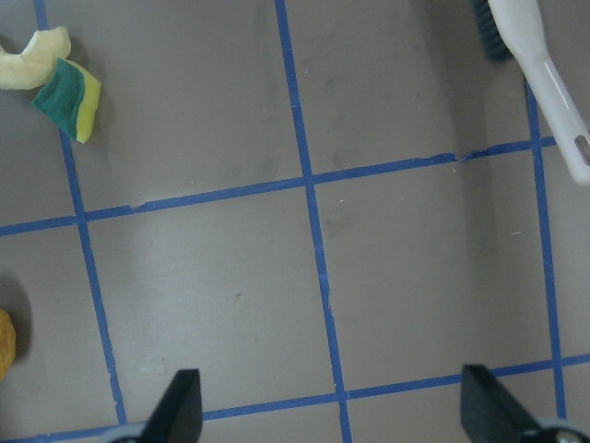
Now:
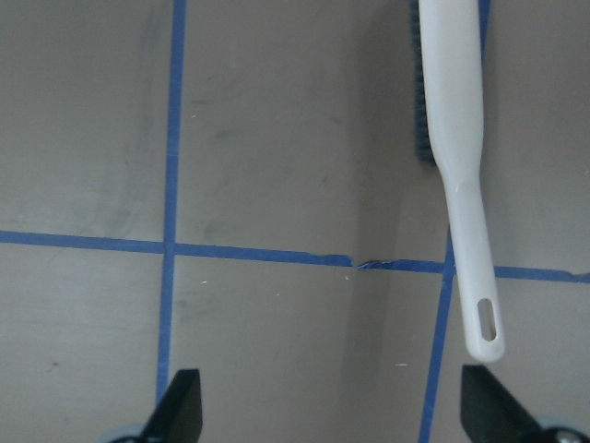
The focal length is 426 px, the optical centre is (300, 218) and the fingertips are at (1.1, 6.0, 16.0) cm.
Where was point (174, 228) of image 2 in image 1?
[309, 163]
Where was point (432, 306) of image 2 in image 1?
[530, 178]
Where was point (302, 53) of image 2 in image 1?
[378, 3]
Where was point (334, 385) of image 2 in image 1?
[464, 263]
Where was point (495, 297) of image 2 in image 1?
[586, 134]
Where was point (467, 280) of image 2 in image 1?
[560, 126]
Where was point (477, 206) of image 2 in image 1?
[552, 70]
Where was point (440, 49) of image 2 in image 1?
out of view
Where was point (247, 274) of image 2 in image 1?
[374, 186]
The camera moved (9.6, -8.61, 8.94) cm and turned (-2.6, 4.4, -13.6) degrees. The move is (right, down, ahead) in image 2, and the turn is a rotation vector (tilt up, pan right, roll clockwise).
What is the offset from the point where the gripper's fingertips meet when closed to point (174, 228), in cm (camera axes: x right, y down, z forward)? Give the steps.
Match in image 1: (309, 163)
Lens distortion: small
Corrected for the turn = (309, 163) rotated by (2.6, -4.4, 13.6) degrees = (292, 143)
Parallax in x = 292 - 174 = 118 px
Pixels from centre = 292 - 300 = -8 px
Depth = (focal length * move right - pixels from centre * move ahead) / parallax = (426 * 9.6 - (-8) * 8.94) / 118 = (4089.6 - (-71.52)) / 118 = 4161.12 / 118 = 35.3 cm
Right of the camera = (x - centre x) * depth / focal length = (174 - 300) * 35.3 / 426 = -10.4 cm
Down from the camera = (y - centre y) * depth / focal length = (228 - 218) * 35.3 / 426 = 0.8 cm
Offset = (right, down, depth) - fingertips = (-10.4, 0.8, 35.3) - (1.1, 6.0, 16.0) = (-11.5, -5.2, 19.3) cm
Between the fingers? no
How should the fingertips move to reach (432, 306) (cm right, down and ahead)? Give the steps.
Match in image 1: (530, 178)
Lens distortion: small
Corrected for the turn = (530, 178) rotated by (2.6, -4.4, 13.6) degrees = (495, 210)
Parallax in y = 210 - 306 = -96 px
Pixels from centre = 210 - 218 = -8 px
Depth = (focal length * move down - pixels from centre * move ahead) / parallax = (426 * (-8.61) - (-8) * 8.94) / (-96) = (-3667.86 - (-71.52)) / (-96) = -3596.34 / (-96) = 37.5 cm
Right of the camera = (x - centre x) * depth / focal length = (432 - 300) * 37.5 / 426 = 11.6 cm
Down from the camera = (y - centre y) * depth / focal length = (306 - 218) * 37.5 / 426 = 7.7 cm
Offset = (right, down, depth) - fingertips = (11.6, 7.7, 37.5) - (1.1, 6.0, 16.0) = (10.5, 1.7, 21.5) cm
Between the fingers? no
